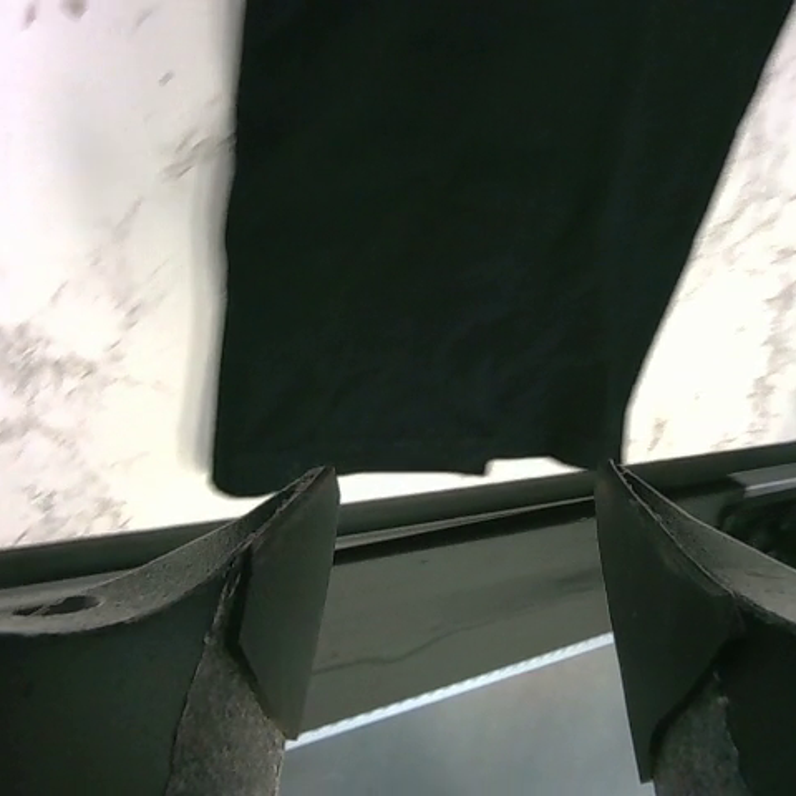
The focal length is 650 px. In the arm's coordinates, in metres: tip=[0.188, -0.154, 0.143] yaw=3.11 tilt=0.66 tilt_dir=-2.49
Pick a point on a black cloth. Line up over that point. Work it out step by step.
Black cloth: at (473, 183)
Where the gripper would land: (290, 313)
Gap right in the image ~ 0.080 m
Gap up in the image ~ 0.042 m
Image right, in the arm's axes = (cos(yaw), sin(yaw)) = (cos(3.11), sin(3.11)) = (-1.000, 0.032)
Image up, in the arm's axes = (-sin(yaw), cos(yaw)) = (-0.032, -1.000)
Move = gap right * image right + gap up * image up = 0.080 * (-1.000, 0.032) + 0.042 * (-0.032, -1.000) = (-0.081, -0.039) m
Target = tip + move = (0.188, -0.154) + (-0.081, -0.039) = (0.107, -0.193) m
Length of the move = sqrt((-0.081)**2 + (-0.039)**2) = 0.090 m
Lined up already (within 0.02 m)? 0.090 >= 0.02, so no
